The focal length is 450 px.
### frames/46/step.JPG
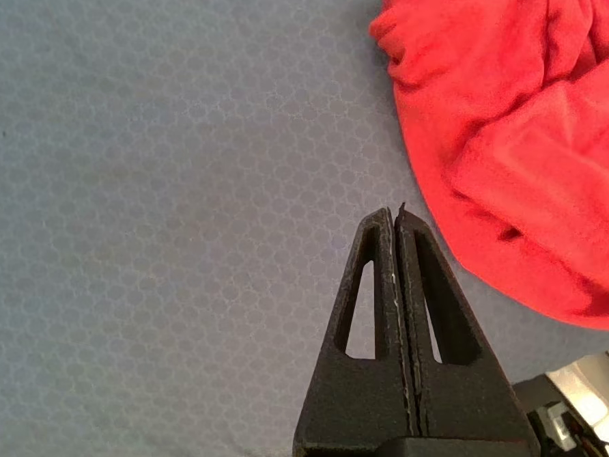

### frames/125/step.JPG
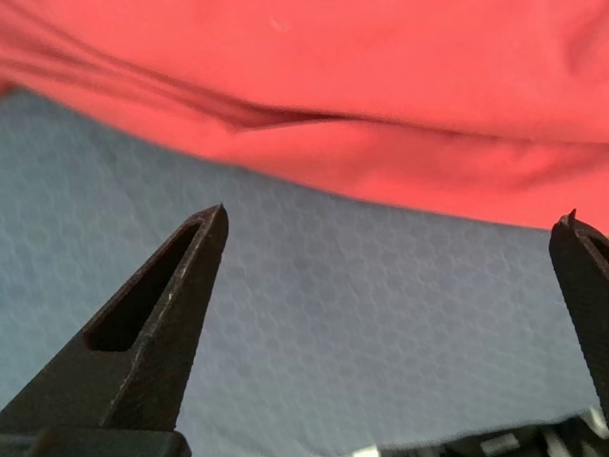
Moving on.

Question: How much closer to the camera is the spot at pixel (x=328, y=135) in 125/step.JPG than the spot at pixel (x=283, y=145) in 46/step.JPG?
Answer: 4.6cm.

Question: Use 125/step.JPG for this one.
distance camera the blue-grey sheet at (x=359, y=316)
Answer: 17.9cm.

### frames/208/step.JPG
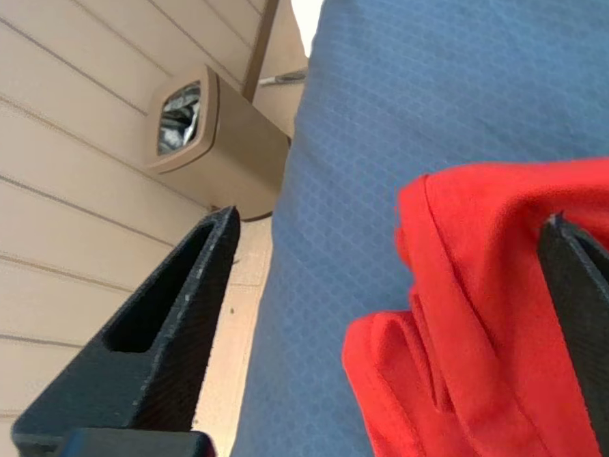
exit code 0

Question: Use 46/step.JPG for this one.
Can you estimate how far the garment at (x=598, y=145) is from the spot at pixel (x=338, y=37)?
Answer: 12.8cm.

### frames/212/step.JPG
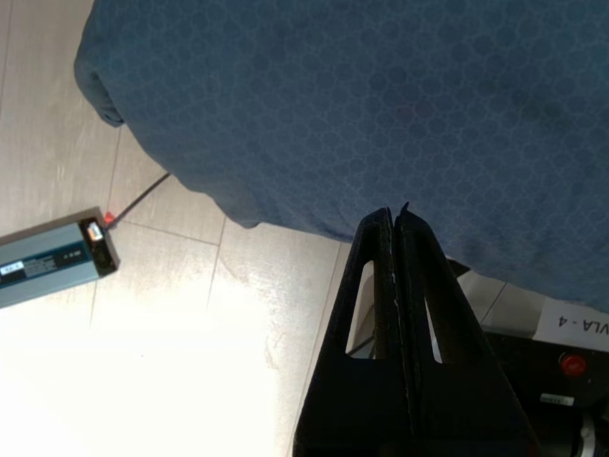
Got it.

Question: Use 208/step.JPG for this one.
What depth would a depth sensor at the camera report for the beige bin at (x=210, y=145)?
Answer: 89.1cm.

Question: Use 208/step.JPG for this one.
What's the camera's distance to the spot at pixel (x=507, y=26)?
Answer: 21.0cm.

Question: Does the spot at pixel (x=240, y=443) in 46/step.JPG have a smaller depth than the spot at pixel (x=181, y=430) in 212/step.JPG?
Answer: Yep.

